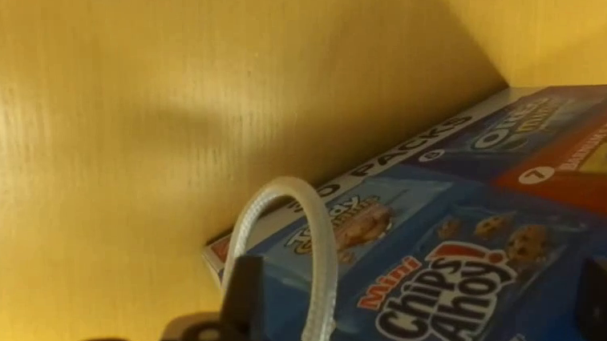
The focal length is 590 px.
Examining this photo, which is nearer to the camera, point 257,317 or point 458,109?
point 257,317

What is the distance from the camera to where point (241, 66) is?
339 millimetres

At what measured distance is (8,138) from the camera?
1.001 feet

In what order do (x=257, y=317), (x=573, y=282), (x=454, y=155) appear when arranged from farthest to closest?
(x=454, y=155) > (x=573, y=282) > (x=257, y=317)

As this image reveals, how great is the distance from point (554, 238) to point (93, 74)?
23.9cm

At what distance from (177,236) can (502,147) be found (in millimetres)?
185

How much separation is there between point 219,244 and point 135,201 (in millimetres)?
52

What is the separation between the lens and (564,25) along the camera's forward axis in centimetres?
41.0

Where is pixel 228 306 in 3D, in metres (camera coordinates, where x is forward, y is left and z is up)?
(0.128, 0.016, -0.030)

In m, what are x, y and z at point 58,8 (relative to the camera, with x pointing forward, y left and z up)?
(0.305, 0.124, 0.082)

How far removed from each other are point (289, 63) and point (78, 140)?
0.124 meters

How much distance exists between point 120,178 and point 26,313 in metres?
0.088

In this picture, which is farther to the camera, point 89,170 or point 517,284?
point 89,170

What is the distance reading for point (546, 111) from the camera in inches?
12.57

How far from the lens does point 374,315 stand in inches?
8.35

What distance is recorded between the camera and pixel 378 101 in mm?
371

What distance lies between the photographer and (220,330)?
0.116 m

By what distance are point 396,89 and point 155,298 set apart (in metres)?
0.196

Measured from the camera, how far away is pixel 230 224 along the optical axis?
34.9 centimetres

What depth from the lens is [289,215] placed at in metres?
0.330

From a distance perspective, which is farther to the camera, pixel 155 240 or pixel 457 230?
pixel 155 240

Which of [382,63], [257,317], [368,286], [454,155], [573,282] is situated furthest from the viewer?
[382,63]

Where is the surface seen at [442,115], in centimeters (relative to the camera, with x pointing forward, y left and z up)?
(38.9, -9.2, 3.6)
